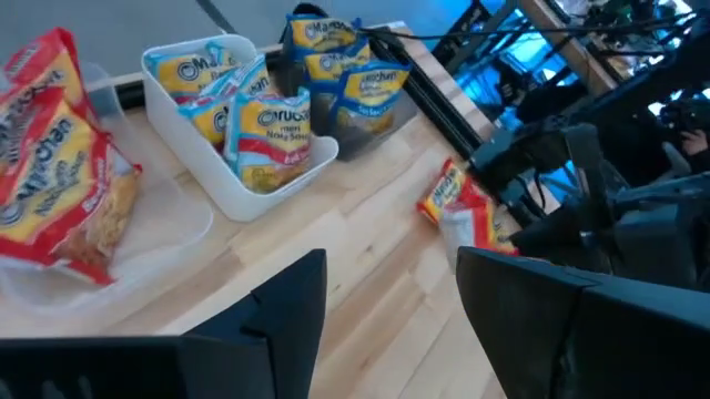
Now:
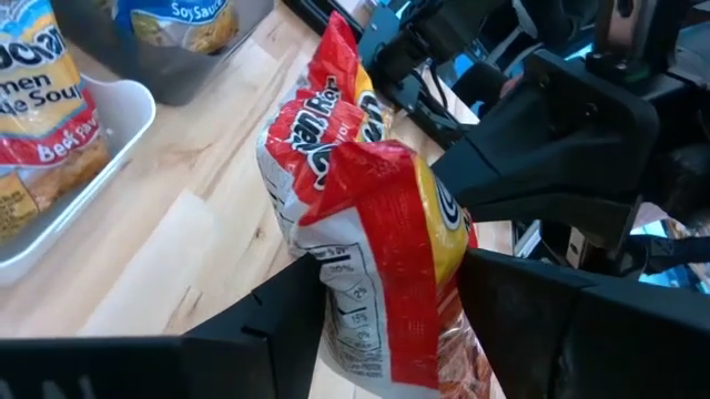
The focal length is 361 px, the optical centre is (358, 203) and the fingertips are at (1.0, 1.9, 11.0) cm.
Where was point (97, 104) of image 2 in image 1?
[311, 145]
